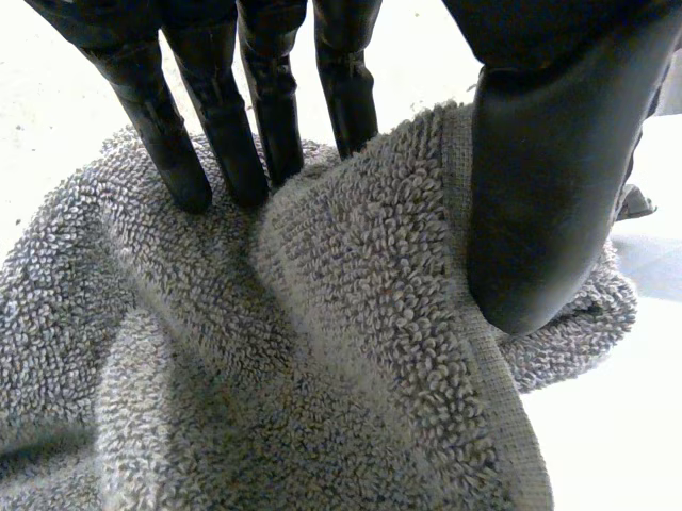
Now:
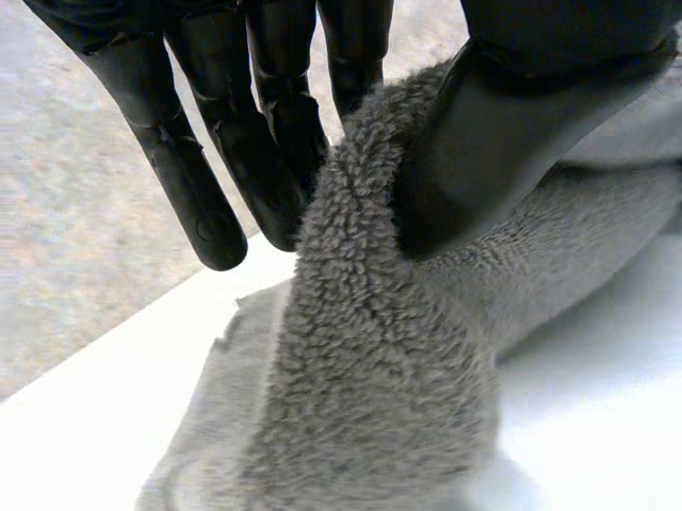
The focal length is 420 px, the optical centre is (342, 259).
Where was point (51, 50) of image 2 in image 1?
out of view
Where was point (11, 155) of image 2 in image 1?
out of view
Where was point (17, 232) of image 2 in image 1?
out of view
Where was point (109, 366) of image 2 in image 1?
out of view
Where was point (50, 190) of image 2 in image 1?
out of view
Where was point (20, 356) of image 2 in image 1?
out of view
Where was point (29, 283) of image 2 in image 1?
out of view
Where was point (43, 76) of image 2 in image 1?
out of view
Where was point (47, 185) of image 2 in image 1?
out of view
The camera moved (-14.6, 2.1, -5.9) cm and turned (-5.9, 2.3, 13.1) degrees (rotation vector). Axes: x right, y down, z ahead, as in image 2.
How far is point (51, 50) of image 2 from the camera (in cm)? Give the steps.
Same point in image 1: out of view, so can't triangulate
Depth ≈ 51.4 cm
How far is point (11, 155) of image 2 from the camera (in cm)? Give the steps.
Same point in image 1: out of view, so can't triangulate
Depth ≈ 51.5 cm
